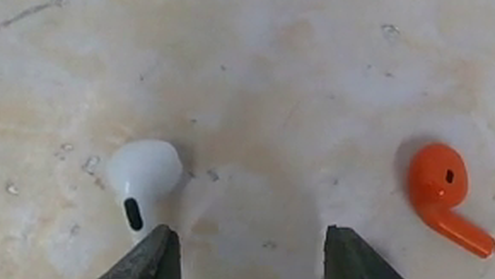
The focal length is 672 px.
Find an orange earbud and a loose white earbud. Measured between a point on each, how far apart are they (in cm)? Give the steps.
Orange earbud: pixel (442, 192), depth: about 15.7 cm
Loose white earbud: pixel (141, 182), depth: about 15.7 cm
Gap in the image plane: about 7.1 cm
Depth gap = 15.7 - 15.7 = 0.0 cm
Distance = sqrt(gap in the image plane^2 + depth gap^2) = sqrt(7.1^2 + 0.0^2) = 7.1 cm
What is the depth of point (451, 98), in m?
0.167
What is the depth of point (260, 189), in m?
0.162
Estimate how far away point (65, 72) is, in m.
0.153
